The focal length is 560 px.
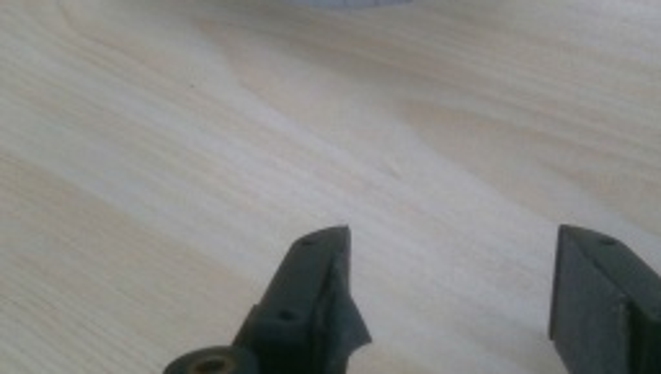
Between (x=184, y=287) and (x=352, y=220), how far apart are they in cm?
5.2

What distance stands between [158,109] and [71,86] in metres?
0.04

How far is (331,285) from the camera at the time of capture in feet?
0.28

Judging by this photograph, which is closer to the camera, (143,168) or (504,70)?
(504,70)

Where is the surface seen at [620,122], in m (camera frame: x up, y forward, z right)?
(0.017, 0.142, 0.077)

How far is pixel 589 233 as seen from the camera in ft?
0.30

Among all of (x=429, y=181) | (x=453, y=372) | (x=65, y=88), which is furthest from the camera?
(x=65, y=88)

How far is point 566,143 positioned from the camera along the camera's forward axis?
0.476 feet

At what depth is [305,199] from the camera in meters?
0.16

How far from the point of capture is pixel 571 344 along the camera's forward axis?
0.287 ft

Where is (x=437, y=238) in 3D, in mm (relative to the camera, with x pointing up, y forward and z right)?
(-14, 146, 29)

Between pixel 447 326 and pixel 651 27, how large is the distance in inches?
3.96

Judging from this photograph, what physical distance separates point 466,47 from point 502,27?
1.2cm

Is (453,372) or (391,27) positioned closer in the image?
(453,372)

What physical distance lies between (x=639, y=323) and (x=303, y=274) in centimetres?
4.8

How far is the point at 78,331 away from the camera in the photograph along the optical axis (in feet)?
0.56

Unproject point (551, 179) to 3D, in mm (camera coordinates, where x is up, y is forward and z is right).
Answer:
(2, 142, 58)

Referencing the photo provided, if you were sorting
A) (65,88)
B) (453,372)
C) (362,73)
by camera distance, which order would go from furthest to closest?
(65,88)
(362,73)
(453,372)

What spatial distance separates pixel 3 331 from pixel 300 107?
4.41 inches

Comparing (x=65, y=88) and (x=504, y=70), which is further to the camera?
(x=65, y=88)

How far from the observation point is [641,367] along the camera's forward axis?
0.07m

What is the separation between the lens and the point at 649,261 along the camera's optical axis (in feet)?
0.41

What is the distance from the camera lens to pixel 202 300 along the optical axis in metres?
0.16
